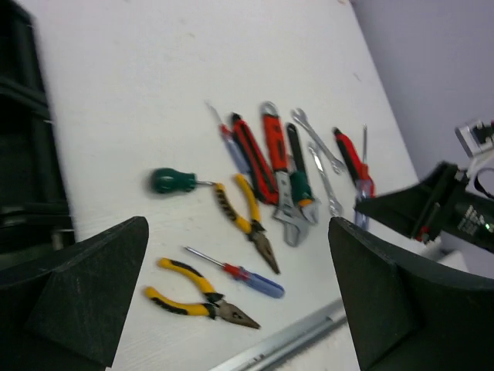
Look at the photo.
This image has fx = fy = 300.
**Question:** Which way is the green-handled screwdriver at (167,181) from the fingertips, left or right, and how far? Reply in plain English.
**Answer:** Estimate: 93 mm left.

